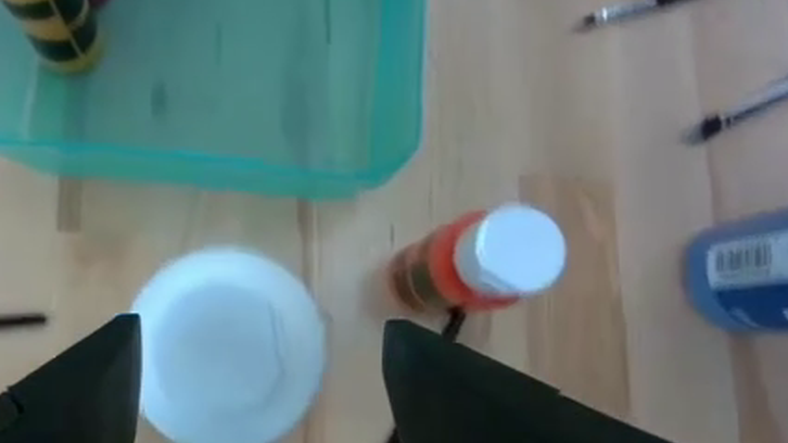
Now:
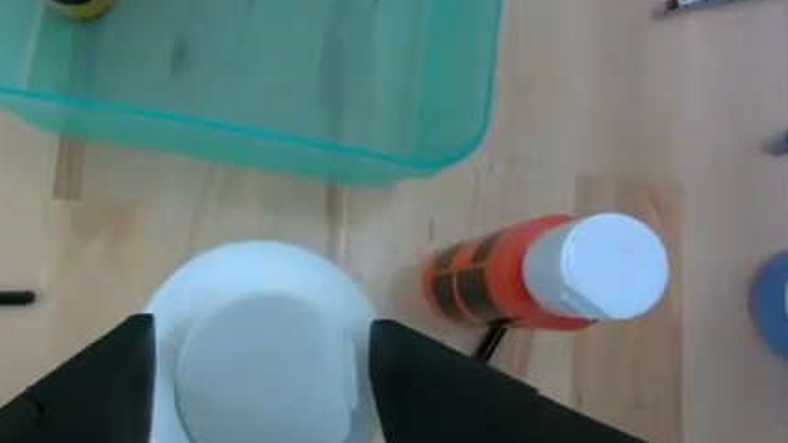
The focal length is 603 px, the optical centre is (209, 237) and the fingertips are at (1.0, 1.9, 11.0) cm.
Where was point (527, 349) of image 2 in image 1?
[487, 331]
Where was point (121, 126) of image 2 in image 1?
[111, 166]
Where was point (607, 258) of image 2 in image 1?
[514, 243]
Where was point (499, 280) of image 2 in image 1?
[438, 271]
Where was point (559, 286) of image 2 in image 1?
[478, 270]
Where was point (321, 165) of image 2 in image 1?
[288, 186]
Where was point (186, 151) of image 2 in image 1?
[170, 182]
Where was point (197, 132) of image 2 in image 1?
[177, 166]
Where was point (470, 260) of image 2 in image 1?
[418, 256]
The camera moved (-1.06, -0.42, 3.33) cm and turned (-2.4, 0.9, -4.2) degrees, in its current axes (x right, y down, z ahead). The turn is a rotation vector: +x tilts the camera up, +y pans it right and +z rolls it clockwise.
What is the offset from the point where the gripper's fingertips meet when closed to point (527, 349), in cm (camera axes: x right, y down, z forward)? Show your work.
Same point in image 1: (487, 331)
Lens distortion: small
Corrected for the turn = (487, 331) rotated by (2.4, -0.9, 4.2) degrees = (467, 324)
Disparity in x = 467 - 527 = -60 px
Pixels from centre = 467 - 209 = 258 px
Depth = (focal length × move right - pixels from centre × move ahead) / disparity = (603 × (-1.06) - 258 × 3.33) / (-60) = (-639.18 - 859.14) / (-60) = -1498.32 / (-60) = 25.0 cm
Right of the camera = (x - centre x) × depth / focal length = (527 - 209) × 25.0 / 603 = 13.2 cm
Down from the camera = (y - centre y) × depth / focal length = (349 - 237) × 25.0 / 603 = 4.6 cm
From the fingertips = (right, down, depth) - fingertips = (13.2, 4.6, 25.0) - (1.0, 1.9, 11.0) = (12.2, 2.7, 14.0) cm
Between the fingers? no
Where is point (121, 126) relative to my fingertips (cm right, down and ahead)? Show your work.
Same point in image 1: (111, 166)
Lens distortion: small
Corrected for the turn = (111, 166) rotated by (2.4, -0.9, 4.2) degrees = (107, 133)
Disparity in x = 107 - 121 = -14 px
Pixels from centre = 107 - 209 = -102 px
Depth = (focal length × move right - pixels from centre × move ahead) / disparity = (603 × (-1.06) - (-102) × 3.33) / (-14) = (-639.18 - (-339.66)) / (-14) = -299.52 / (-14) = 21.4 cm
Right of the camera = (x - centre x) × depth / focal length = (121 - 209) × 21.4 / 603 = -3.1 cm
Down from the camera = (y - centre y) × depth / focal length = (126 - 237) × 21.4 / 603 = -3.9 cm
From the fingertips = (right, down, depth) - fingertips = (-3.1, -3.9, 21.4) - (1.0, 1.9, 11.0) = (-4.1, -5.8, 10.4) cm
Between the fingers? no
